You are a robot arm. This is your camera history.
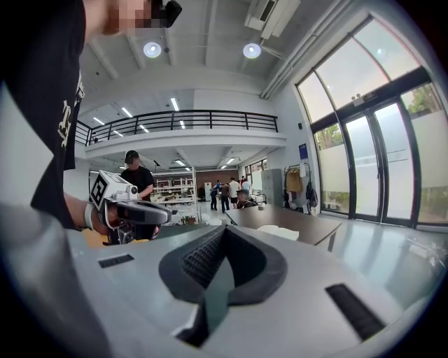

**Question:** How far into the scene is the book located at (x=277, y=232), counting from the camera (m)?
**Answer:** 0.70 metres

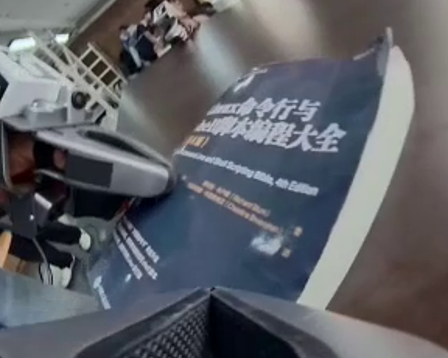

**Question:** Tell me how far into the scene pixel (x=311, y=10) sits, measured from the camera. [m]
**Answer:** 0.38 metres

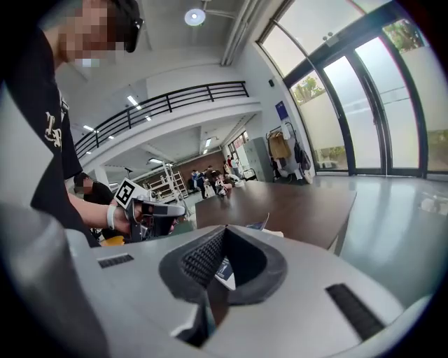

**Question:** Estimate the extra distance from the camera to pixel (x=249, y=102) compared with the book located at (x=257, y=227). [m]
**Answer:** 2.43 metres

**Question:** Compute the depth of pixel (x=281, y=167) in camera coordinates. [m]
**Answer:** 2.86 metres

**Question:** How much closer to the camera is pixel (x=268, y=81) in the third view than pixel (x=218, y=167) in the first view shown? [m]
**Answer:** 3.90 metres

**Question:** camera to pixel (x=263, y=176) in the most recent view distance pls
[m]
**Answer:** 3.71 metres

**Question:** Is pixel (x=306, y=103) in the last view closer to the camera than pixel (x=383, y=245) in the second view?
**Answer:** No

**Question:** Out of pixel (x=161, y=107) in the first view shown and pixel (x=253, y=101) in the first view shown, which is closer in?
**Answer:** Pixel (x=253, y=101) in the first view shown

